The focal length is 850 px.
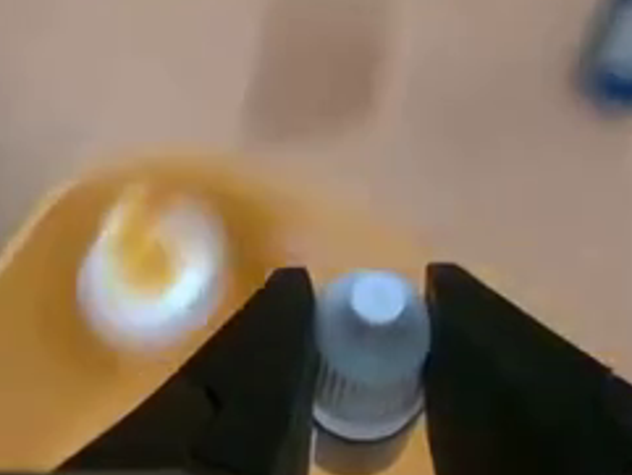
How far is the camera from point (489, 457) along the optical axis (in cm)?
7.7

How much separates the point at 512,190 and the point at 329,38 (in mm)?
93

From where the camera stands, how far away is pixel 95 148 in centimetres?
30.6

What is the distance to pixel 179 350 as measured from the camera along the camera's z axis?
7.38 inches

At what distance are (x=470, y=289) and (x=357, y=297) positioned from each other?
13mm

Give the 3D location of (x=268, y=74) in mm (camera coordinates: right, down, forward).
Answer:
(-18, -62, 319)

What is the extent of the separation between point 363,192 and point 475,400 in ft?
0.72

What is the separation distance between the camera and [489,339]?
0.275 ft

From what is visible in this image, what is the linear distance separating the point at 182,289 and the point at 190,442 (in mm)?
114

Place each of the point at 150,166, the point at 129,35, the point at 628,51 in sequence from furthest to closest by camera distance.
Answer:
1. the point at 129,35
2. the point at 628,51
3. the point at 150,166

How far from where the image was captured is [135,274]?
172mm

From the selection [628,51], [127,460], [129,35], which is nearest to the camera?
[127,460]

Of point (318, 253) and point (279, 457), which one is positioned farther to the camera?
point (318, 253)

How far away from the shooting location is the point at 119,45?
1.067ft

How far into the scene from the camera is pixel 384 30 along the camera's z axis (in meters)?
0.33

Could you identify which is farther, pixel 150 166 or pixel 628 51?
pixel 628 51

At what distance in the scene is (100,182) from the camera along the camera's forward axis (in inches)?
8.24

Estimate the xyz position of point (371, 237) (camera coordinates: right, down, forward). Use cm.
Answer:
(1.3, 0.0, 20.3)

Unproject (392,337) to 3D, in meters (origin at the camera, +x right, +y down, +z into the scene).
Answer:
(0.008, 0.011, 0.097)

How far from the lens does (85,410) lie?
0.831 feet

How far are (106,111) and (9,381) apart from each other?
0.13m

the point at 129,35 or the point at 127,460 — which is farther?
the point at 129,35

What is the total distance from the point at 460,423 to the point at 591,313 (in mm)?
206
